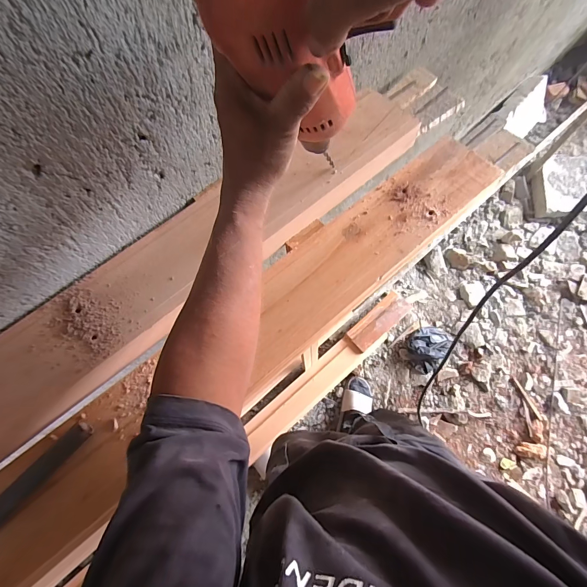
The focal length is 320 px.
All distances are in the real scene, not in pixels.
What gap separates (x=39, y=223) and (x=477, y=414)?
1442 mm

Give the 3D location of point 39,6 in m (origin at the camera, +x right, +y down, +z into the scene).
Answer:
(-0.153, -0.173, 0.194)

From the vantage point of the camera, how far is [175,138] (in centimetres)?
34.1

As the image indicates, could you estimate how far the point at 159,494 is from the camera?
0.21 metres

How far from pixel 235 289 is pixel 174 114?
19.1 cm

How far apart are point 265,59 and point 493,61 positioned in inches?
40.26

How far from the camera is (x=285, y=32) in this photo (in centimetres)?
18.3

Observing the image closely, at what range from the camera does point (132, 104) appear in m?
0.28

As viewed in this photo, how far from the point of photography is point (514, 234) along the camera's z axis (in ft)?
4.56

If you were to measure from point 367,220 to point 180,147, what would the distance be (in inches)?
10.10

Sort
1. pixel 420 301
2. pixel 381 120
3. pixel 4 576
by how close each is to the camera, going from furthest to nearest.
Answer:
1. pixel 420 301
2. pixel 381 120
3. pixel 4 576

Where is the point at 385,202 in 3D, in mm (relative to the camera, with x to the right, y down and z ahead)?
(133, -132, 466)

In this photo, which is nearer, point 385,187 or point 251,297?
point 251,297

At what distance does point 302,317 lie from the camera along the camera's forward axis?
40.0 centimetres

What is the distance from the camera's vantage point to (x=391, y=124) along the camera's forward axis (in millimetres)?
465

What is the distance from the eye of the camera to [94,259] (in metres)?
0.40

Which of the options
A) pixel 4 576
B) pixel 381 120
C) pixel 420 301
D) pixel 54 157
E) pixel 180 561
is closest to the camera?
pixel 180 561

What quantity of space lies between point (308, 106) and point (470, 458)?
4.660 ft

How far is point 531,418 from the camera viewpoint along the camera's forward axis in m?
1.24

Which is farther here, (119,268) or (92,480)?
(119,268)

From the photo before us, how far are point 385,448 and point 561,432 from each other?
129.9 centimetres

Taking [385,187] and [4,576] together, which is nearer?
[4,576]

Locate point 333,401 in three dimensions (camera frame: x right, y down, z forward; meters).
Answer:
(0.153, 0.415, 1.232)
